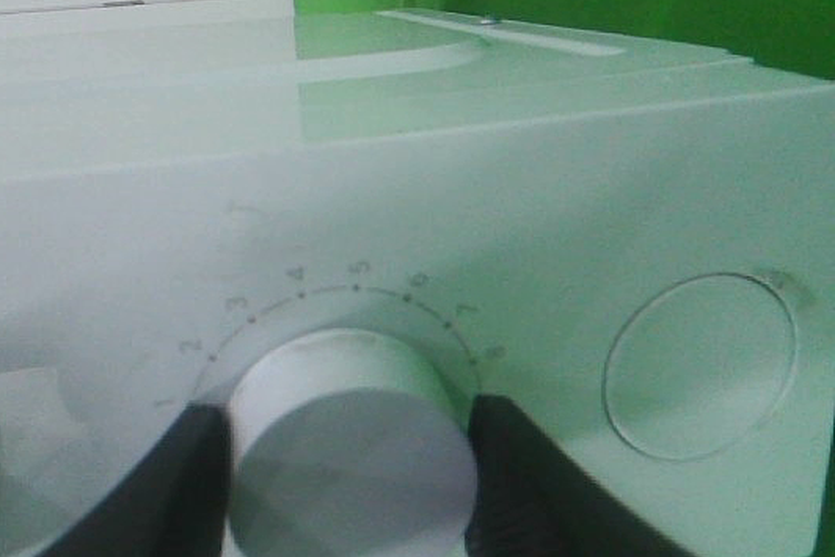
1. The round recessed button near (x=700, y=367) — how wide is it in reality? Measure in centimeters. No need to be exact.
approximately 3 cm
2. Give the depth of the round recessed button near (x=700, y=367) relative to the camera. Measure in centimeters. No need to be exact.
approximately 13 cm
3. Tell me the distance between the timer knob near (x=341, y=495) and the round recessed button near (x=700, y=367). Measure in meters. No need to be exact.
approximately 0.07 m
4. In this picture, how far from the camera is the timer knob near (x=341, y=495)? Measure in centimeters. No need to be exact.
approximately 11 cm
